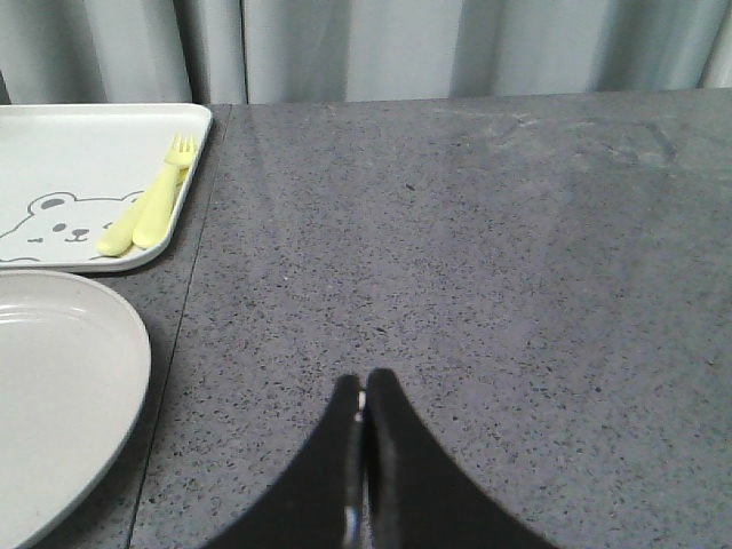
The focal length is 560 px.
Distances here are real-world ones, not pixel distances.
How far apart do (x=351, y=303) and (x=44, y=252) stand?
227mm

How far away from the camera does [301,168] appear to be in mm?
514

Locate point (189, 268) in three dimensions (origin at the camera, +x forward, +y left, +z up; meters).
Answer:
(0.399, 0.122, -0.005)

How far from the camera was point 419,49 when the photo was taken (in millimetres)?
624

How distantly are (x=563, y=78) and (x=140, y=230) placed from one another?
0.513 metres

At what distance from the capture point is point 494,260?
0.409 meters

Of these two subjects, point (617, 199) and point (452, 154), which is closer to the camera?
point (617, 199)

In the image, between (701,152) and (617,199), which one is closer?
(617,199)

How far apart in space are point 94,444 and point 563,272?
310 millimetres

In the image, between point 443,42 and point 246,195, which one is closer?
point 246,195

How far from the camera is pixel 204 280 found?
15.31 inches

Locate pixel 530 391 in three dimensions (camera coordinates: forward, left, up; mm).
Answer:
(314, -93, -73)

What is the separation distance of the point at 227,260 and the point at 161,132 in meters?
0.225

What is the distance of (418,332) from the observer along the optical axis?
35.0 cm

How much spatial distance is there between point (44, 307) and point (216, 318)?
0.340 ft

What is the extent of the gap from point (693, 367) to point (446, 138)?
1.042 feet

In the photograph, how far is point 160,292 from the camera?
379 millimetres

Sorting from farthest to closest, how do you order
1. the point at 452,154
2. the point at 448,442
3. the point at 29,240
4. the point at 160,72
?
the point at 160,72 → the point at 452,154 → the point at 29,240 → the point at 448,442

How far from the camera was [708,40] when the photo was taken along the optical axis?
646mm

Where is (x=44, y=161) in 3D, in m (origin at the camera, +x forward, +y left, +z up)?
(0.511, 0.286, 0.089)

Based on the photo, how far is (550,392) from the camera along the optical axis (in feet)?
1.029

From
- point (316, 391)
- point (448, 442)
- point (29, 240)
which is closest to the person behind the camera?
point (448, 442)

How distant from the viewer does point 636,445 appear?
11.35 inches
